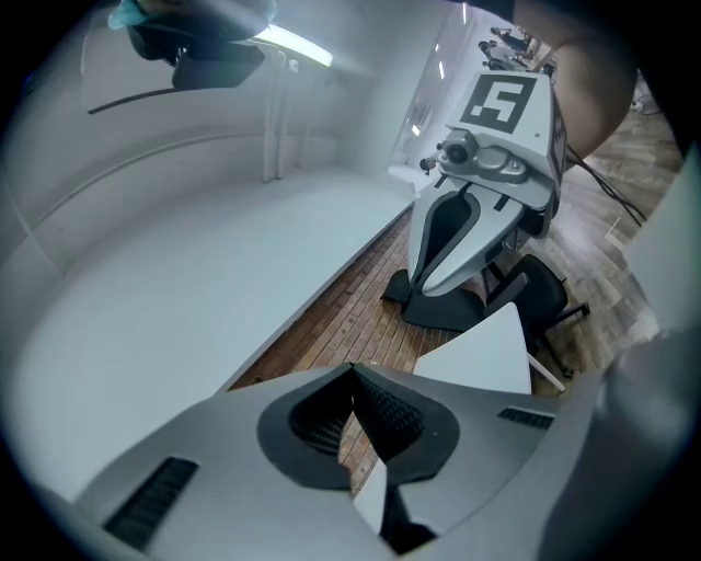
[request] Which sits closer to the camera, the point at (387,295) or the point at (245,153), in this frame?
[reply] the point at (387,295)
[request] Compute the depth of the point at (269,180) in camera coordinates.
[reply] 1.59 m
[request] Say whether the point at (352,228) sits closer to the lens than the point at (472,189) does. Reply YES or NO.
[reply] NO
[request] Report the depth value at the point at (272,185).
[reply] 1.52 m
[request] Guess how far the point at (300,191) is from the lens.
[reply] 1.57 m
